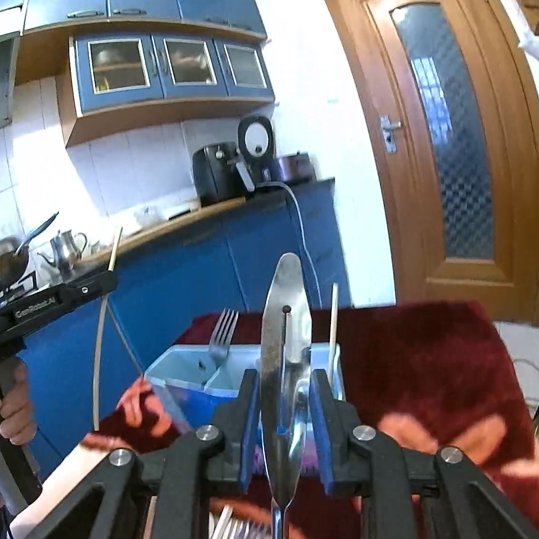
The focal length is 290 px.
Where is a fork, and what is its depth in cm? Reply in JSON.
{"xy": [219, 342], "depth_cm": 28.8}
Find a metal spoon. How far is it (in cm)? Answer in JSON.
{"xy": [285, 327], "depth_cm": 12.9}
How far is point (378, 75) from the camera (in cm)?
98.7
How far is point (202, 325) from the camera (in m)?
0.61
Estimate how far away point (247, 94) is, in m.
1.21
